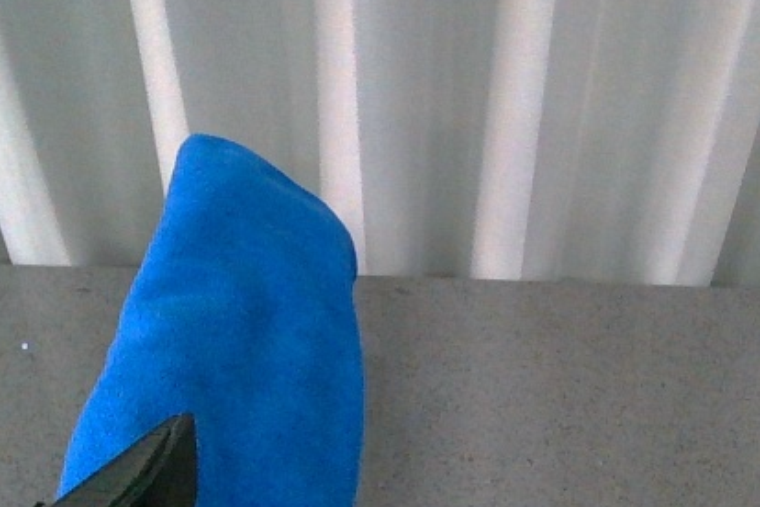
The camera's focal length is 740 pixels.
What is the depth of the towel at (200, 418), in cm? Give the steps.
Physical size ≈ 11.9 cm
Opposite edges: (91, 393), (361, 456)
Apparent size = √((361 − 91)² + (456 − 393)²) = 277 px
Depth = focal length × physical size / apparent size = 740 × 11.9 / 277 = 31.8 cm
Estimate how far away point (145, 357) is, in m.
0.300
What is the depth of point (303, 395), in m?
0.336
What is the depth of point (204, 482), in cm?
27.8
